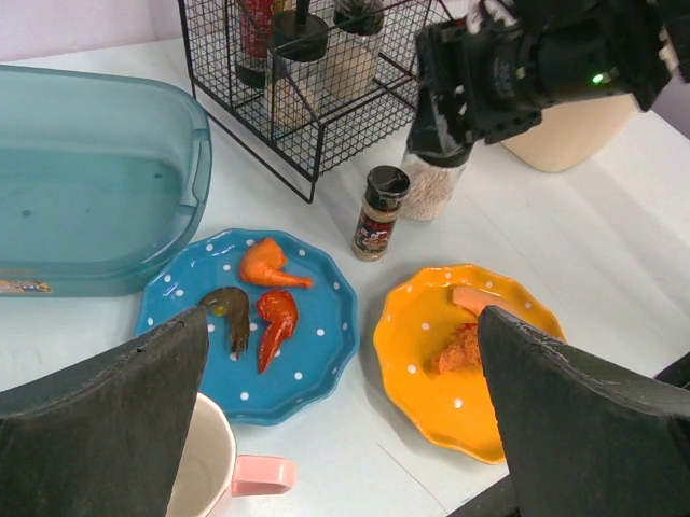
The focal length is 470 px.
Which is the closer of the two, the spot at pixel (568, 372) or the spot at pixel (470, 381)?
The spot at pixel (568, 372).
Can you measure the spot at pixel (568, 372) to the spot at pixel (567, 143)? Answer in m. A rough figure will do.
0.57 m.
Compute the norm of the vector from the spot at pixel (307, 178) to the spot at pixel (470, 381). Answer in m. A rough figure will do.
0.27 m.
